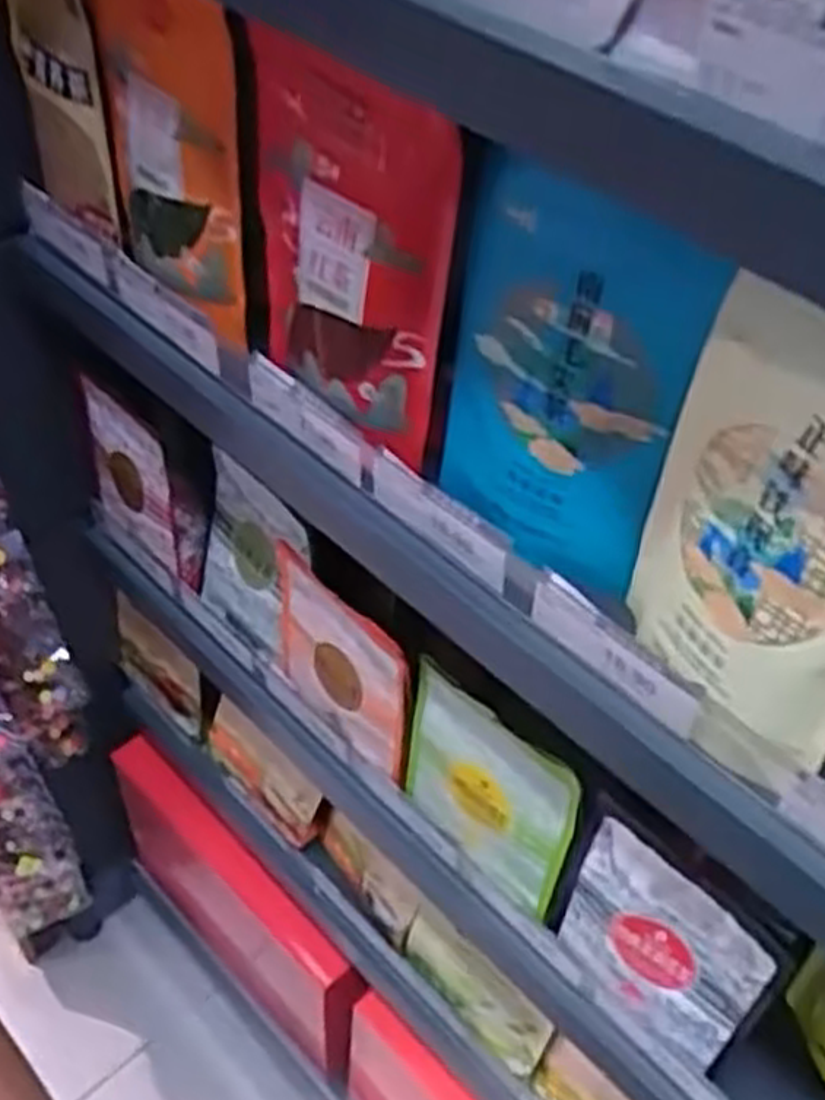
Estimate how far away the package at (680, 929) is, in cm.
66.2
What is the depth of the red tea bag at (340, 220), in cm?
56.5
